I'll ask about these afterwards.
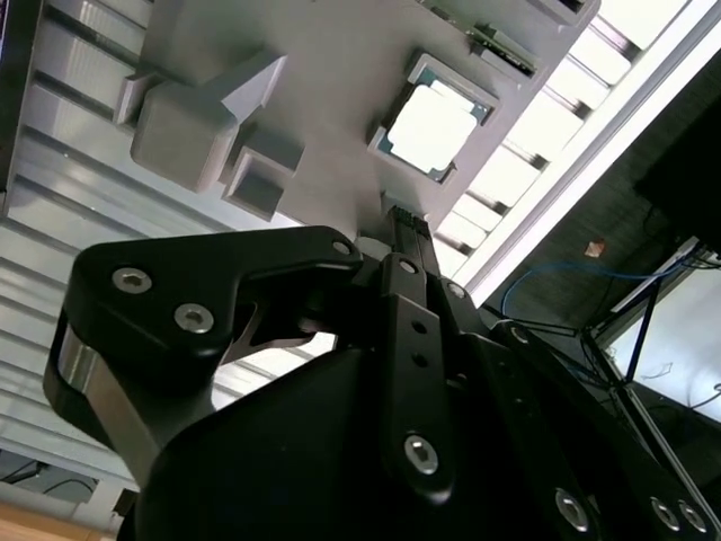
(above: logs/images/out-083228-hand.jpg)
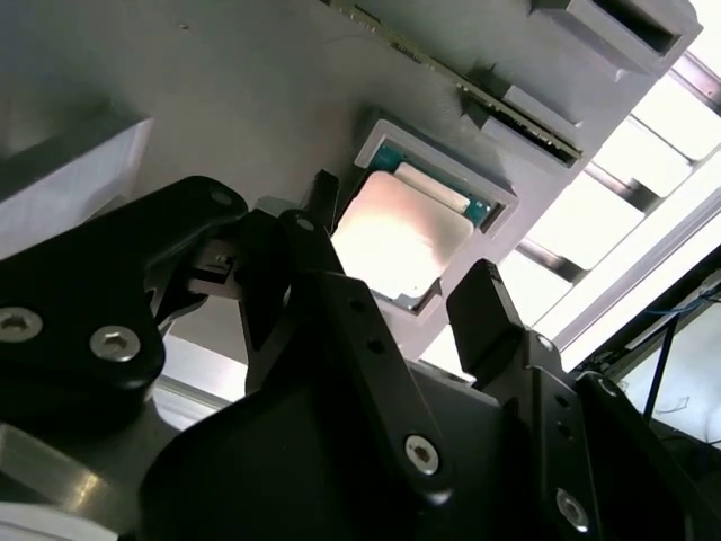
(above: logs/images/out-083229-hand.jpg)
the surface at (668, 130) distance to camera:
15.9 cm
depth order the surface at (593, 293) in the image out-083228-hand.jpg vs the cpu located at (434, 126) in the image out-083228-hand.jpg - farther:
the surface at (593, 293) in the image out-083228-hand.jpg
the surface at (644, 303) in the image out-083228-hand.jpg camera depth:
121.5 cm
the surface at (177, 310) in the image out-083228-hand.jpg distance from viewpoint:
7.6 cm
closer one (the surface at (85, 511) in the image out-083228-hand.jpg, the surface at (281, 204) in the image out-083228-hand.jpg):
the surface at (281, 204) in the image out-083228-hand.jpg
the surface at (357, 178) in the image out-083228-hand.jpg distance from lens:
29.9 cm
